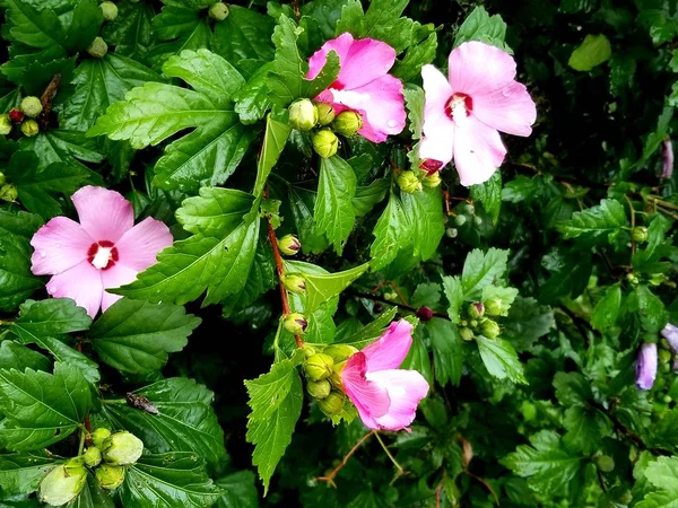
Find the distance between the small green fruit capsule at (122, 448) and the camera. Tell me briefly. Estimated at 49.8 cm.
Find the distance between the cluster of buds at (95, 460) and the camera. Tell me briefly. Estimated at 49.9 cm.
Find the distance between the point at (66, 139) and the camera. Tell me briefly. Estimated at 57.2 cm.
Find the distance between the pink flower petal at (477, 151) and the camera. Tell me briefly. Estimated at 55.1 cm.
